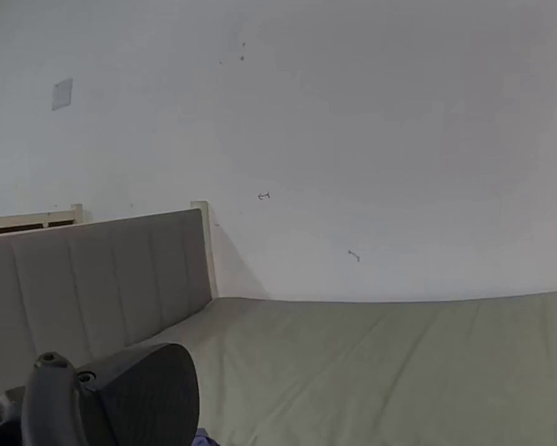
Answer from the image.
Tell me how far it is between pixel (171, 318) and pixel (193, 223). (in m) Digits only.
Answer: 0.37
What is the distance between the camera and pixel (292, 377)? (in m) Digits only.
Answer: 0.79
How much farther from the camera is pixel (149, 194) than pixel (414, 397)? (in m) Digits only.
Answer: 1.00
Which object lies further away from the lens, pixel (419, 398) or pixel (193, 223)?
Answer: pixel (193, 223)
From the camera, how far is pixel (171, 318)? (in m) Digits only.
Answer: 1.22
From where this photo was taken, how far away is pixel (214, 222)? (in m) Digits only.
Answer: 1.49
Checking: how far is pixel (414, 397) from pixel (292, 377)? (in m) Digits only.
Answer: 0.28
